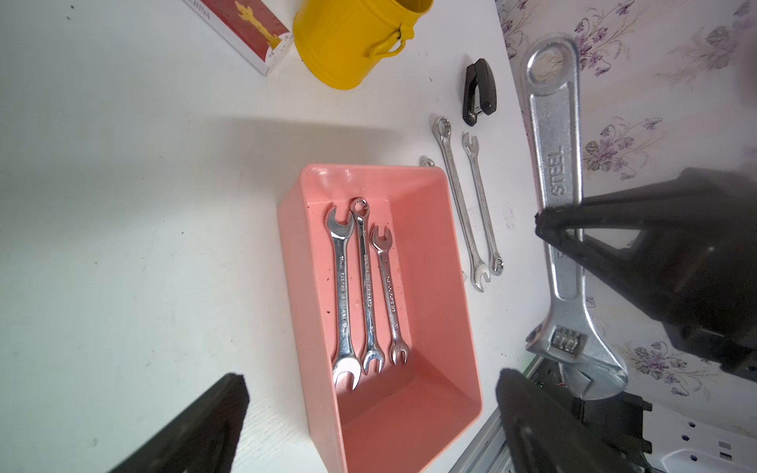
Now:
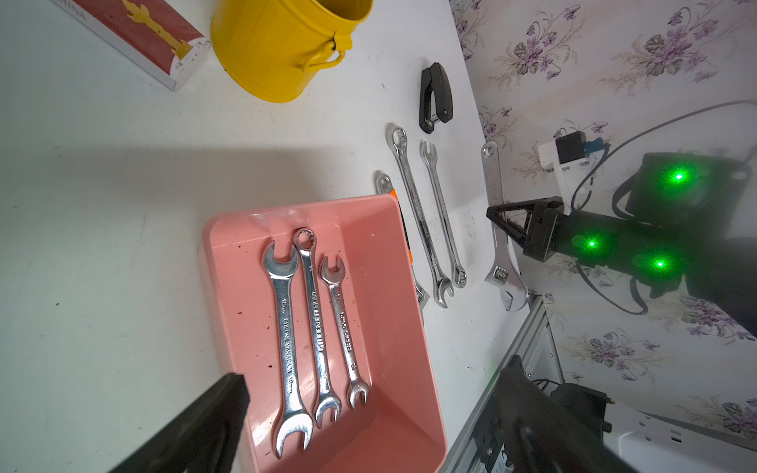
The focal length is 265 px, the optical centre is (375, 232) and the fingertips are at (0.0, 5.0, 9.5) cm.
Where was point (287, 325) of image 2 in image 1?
[343, 279]
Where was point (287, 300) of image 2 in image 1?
[343, 258]
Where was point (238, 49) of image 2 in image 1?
[317, 41]
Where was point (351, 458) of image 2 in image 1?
[391, 407]
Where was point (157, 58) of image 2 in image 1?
[257, 49]
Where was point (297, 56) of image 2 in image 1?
[366, 46]
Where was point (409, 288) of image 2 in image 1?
[454, 260]
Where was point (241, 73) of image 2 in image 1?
[315, 62]
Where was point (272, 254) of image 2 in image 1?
[333, 216]
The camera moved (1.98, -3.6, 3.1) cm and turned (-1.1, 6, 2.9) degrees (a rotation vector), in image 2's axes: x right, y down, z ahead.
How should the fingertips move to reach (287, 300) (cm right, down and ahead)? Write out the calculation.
Match in image 1: (343, 258)
Lens distortion: small
Corrected for the turn = (343, 258) rotated by (1.1, -6, -2.9) degrees = (316, 256)
Shift in y = 256 − 300 = -44 px
Pixels from centre = 256 − 232 = 24 px
Depth = (focal length × move down − pixels from centre × move ahead) / shift = (265 × (-3.6) − 24 × 3.1) / (-44) = (-954 − 74.4) / (-44) = -1028.4 / (-44) = 23.4 cm
Right of the camera ≈ -7.8 cm
Down from the camera ≈ 5.6 cm
From the fingertips = (right, down, depth) − fingertips = (-7.8, 5.6, 23.4) − (0.0, 5.0, 9.5) = (-7.8, 0.6, 13.9) cm
Between the fingers? no
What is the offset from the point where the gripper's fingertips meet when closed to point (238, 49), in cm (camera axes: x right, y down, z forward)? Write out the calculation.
Match in image 1: (317, 41)
Lens distortion: small
Corrected for the turn = (317, 41) rotated by (1.1, -6, -2.9) degrees = (276, 31)
Shift in x = 276 − 238 = 38 px
Pixels from centre = 276 − 375 = -99 px
Depth = (focal length × move right − pixels from centre × move ahead) / shift = (265 × 1.98 − (-99) × 3.1) / 38 = (524.7 − (-306.9)) / 38 = 831.6 / 38 = 21.9 cm
Right of the camera ≈ -11.3 cm
Down from the camera ≈ -14.2 cm
From the fingertips = (right, down, depth) − fingertips = (-11.3, -14.2, 21.9) − (0.0, 5.0, 9.5) = (-11.3, -19.2, 12.4) cm
Between the fingers? no
